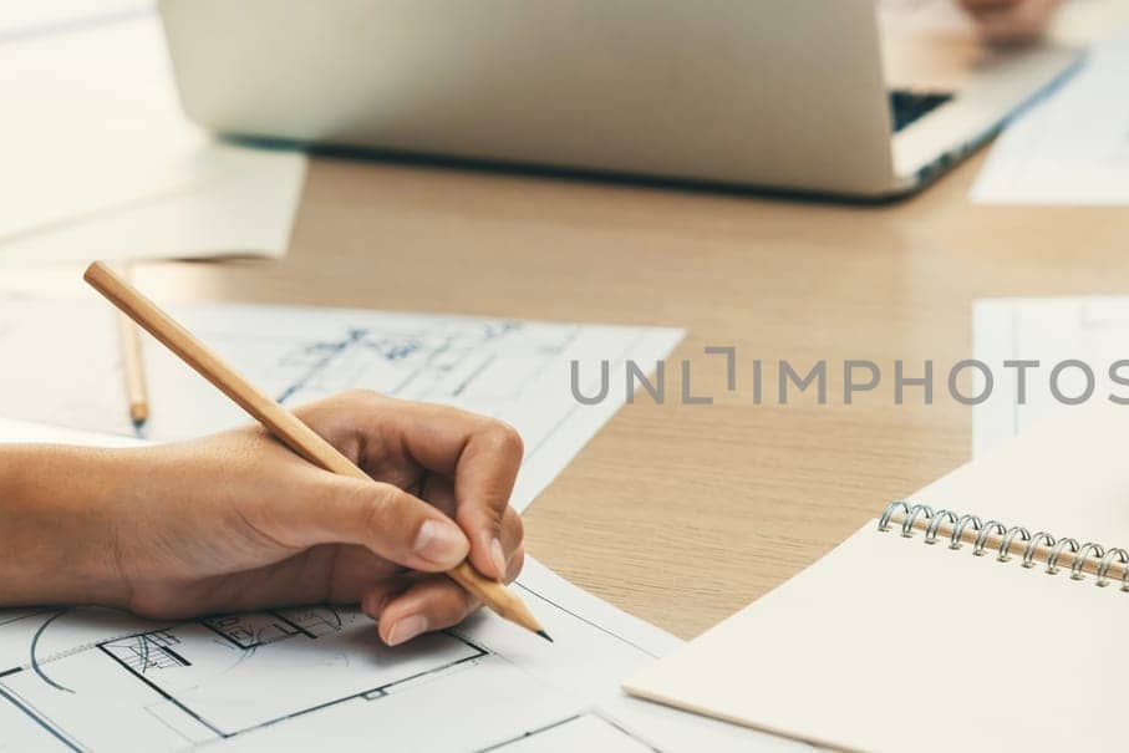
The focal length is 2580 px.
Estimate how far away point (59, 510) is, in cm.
75.2
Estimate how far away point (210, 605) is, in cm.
75.8
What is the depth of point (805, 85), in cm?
111.9
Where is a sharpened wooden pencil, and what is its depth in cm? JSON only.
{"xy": [281, 421], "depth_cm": 74.4}
